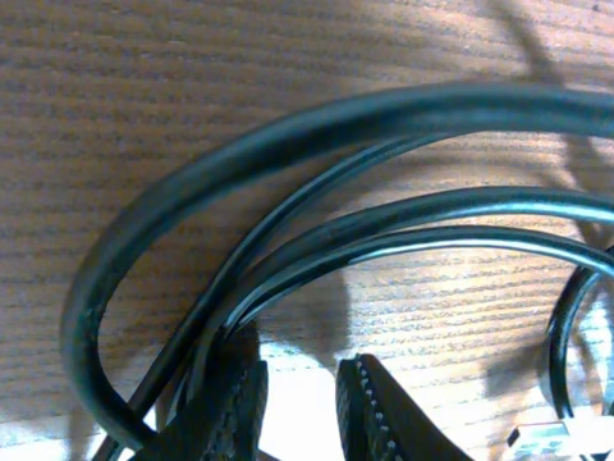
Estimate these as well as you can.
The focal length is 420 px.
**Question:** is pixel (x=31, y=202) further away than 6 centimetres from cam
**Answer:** Yes.

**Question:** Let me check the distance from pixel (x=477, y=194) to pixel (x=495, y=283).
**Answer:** 3.8 centimetres.

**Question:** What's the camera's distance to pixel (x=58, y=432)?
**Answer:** 8.6 centimetres.

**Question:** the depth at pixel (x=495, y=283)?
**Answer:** 11.8 centimetres.

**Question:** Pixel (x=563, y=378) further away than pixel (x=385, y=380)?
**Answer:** Yes.

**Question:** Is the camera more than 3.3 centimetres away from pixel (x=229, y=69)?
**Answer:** Yes.

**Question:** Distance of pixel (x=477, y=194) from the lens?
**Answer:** 9.2 centimetres.

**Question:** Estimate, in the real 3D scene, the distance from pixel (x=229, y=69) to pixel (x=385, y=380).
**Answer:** 6.6 centimetres.

